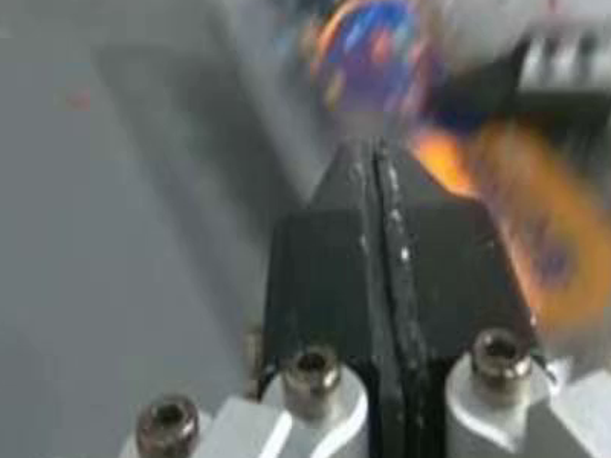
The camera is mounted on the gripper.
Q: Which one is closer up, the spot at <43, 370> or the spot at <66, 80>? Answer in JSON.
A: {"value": "spot at <43, 370>"}
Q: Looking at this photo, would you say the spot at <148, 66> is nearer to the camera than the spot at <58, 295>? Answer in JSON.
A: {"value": false}
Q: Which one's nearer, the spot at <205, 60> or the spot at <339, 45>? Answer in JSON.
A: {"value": "spot at <339, 45>"}
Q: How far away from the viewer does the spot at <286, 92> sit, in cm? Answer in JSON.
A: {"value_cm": 24.4}
